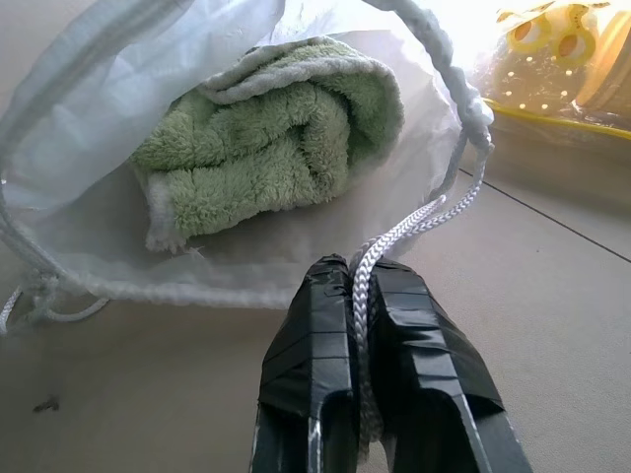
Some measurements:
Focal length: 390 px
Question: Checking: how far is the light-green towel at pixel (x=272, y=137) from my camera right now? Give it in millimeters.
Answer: 151

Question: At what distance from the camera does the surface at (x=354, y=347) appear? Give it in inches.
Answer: 2.6

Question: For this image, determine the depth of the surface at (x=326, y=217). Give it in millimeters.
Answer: 176

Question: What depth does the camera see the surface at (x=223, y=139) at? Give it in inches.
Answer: 5.9

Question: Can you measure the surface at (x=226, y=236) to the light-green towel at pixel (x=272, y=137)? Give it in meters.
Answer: 0.048

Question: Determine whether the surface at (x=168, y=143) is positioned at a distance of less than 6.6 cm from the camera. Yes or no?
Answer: no

